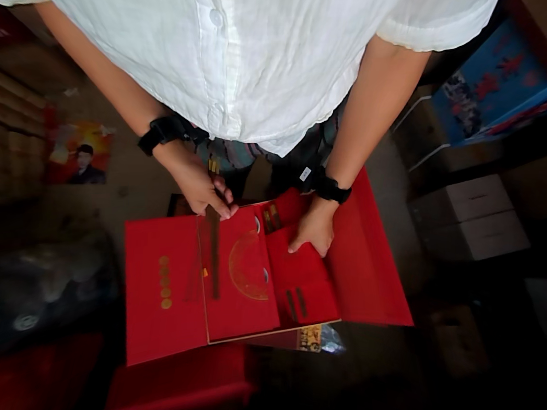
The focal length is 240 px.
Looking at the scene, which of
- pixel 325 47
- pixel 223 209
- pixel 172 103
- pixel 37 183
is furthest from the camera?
pixel 37 183

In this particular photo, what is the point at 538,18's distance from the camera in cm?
60.6

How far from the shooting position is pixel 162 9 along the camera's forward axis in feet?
0.582

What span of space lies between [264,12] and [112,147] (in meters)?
1.592

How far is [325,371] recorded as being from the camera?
1.196 meters

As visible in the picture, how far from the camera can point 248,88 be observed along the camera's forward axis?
219 millimetres

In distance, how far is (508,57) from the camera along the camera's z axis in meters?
0.738

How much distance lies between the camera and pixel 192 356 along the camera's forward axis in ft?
1.875

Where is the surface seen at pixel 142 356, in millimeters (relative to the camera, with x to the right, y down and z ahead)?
(-253, 292, 456)

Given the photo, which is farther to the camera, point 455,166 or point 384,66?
point 455,166

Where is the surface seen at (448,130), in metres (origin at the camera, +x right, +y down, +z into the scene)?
(0.749, -0.318, 1.010)

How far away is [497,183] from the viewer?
1.037 meters

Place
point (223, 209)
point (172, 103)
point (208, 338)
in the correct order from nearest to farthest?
point (172, 103), point (223, 209), point (208, 338)

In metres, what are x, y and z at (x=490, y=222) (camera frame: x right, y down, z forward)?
(0.900, 0.073, 0.977)

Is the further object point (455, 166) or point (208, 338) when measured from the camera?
point (455, 166)

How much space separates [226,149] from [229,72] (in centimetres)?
29.4

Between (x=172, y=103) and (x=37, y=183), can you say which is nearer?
(x=172, y=103)

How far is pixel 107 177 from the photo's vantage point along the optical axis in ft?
4.472

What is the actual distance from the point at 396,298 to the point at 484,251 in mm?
854

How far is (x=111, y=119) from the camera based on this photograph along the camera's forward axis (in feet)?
4.865

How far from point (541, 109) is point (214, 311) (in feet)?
3.952

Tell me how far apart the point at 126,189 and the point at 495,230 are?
178.6 cm

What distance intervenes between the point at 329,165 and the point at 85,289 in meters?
1.111
